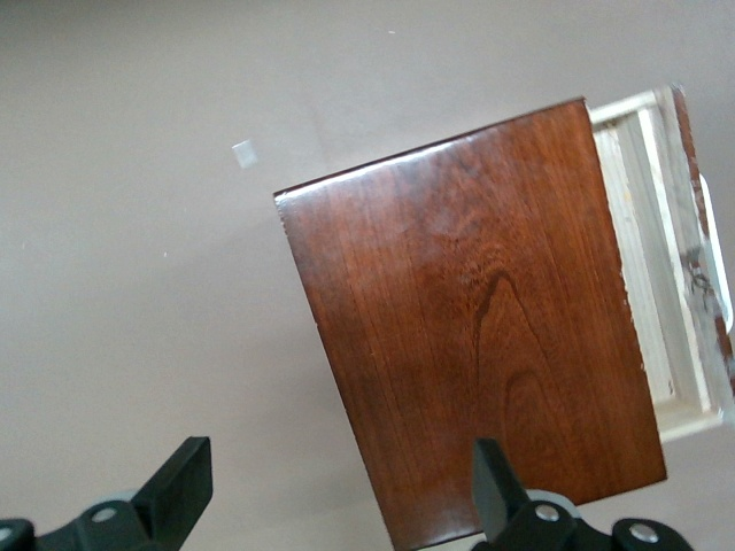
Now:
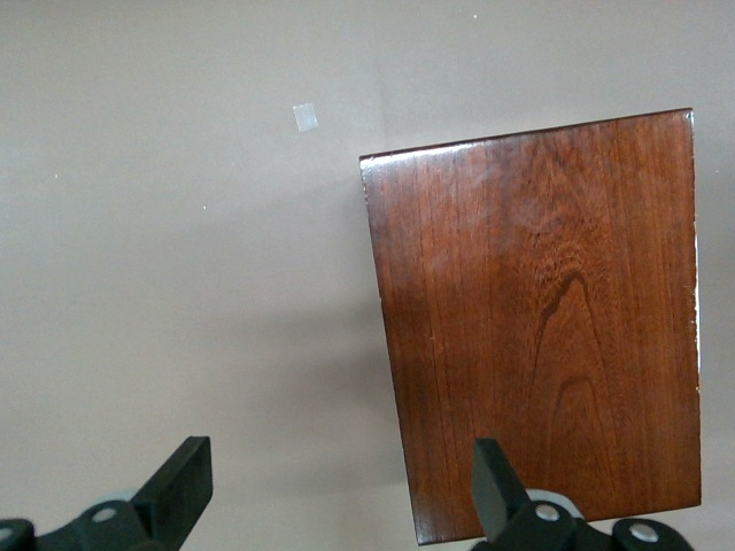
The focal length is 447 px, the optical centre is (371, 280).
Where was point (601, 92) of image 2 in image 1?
[527, 84]
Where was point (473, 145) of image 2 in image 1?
[378, 165]
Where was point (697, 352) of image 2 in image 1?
[636, 331]
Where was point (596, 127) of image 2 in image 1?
[494, 130]
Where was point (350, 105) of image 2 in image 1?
[287, 135]
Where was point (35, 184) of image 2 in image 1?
[4, 256]
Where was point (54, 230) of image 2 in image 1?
[29, 296]
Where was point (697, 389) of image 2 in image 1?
[642, 366]
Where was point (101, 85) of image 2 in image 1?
[51, 154]
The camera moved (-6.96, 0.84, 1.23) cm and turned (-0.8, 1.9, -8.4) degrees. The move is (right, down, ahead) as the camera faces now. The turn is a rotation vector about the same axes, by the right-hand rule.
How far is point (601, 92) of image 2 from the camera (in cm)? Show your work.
Same point in image 1: (527, 84)
Lens distortion: small
Without the rotation = (527, 84) rotated by (0.8, -1.9, 8.4) degrees = (539, 103)
Shift in x = 539 − 601 = -62 px
Pixels from centre = 539 − 371 = 168 px
Depth = (focal length × move right − pixels from centre × move ahead) ÷ shift = (447 × (-6.96) − 168 × 1.23) ÷ (-62) = (-3111.12 − 206.64) ÷ (-62) = -3317.76 ÷ (-62) = 53.5 cm
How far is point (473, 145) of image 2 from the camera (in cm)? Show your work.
Same point in image 1: (378, 165)
Lens distortion: small
Without the rotation = (378, 165) rotated by (0.8, -1.9, 8.4) degrees = (380, 160)
Shift in x = 380 − 473 = -93 px
Pixels from centre = 380 − 371 = 9 px
Depth = (focal length × move right − pixels from centre × move ahead) ÷ shift = (447 × (-6.96) − 9 × 1.23) ÷ (-93) = (-3111.12 − 11.07) ÷ (-93) = -3122.19 ÷ (-93) = 33.6 cm
